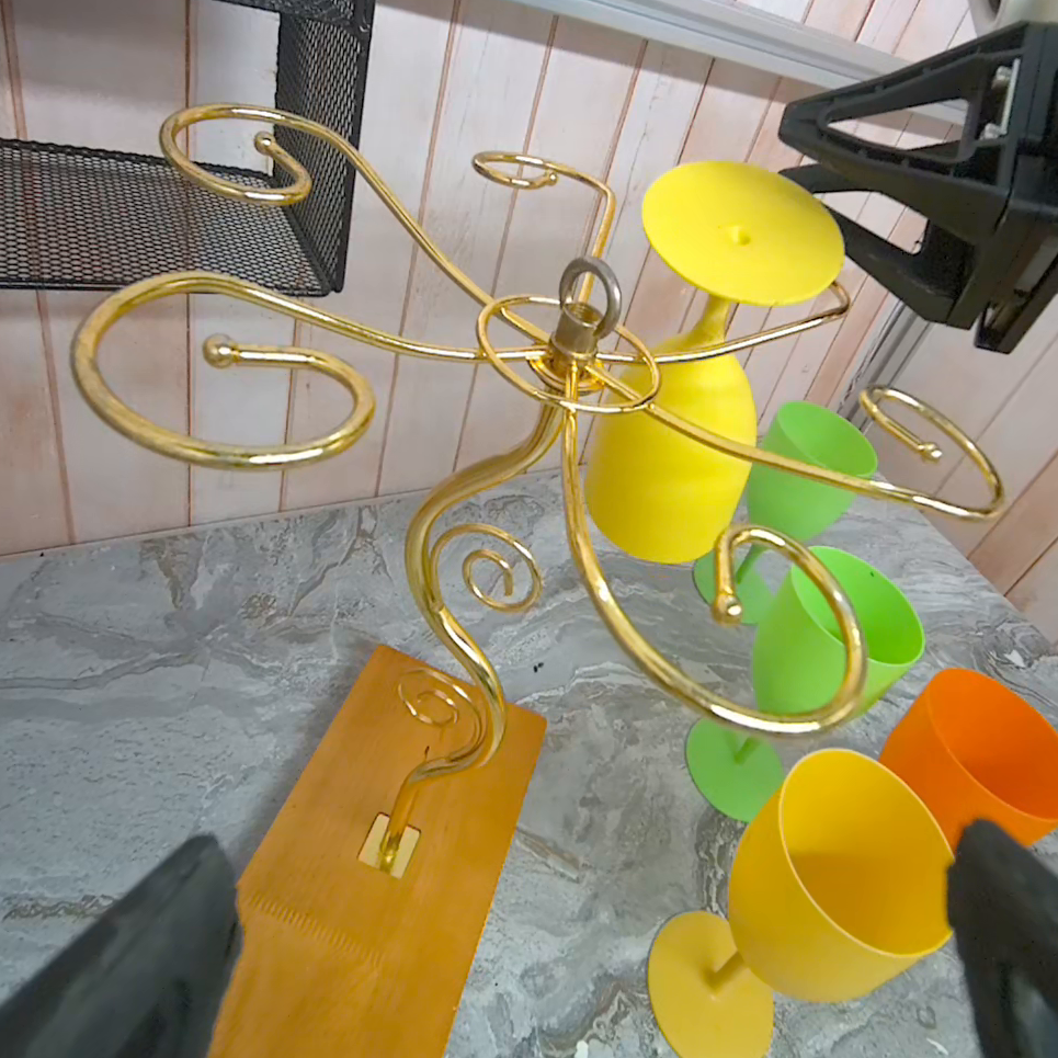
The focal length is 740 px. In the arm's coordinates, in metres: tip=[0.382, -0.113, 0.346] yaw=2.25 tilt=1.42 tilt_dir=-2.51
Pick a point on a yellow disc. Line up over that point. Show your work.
Yellow disc: pixel (738, 227)
Spot straight below the gripper: below the picture
Gap right in the picture ≈ 0.041 m
Gap up in the picture ≈ 0.178 m
Picture right, in the arm's axes = (cos(yaw), sin(yaw)) = (cos(2.25), sin(2.25)) = (-0.628, 0.778)
Picture up, in the arm's axes = (-sin(yaw), cos(yaw)) = (-0.778, -0.628)
Move = gap right × picture right + gap up × picture up = 0.041 × (-0.628, 0.778) + 0.178 × (-0.778, -0.628) = (-0.164, -0.080) m
Goal = tip + move = (0.382, -0.113) + (-0.164, -0.080) = (0.218, -0.193) m
Length of the move = √((-0.164)² + (-0.080)²) = 0.182 m
Lined up to begin with (within 0.02 m)? 0.182 ≥ 0.02, so no
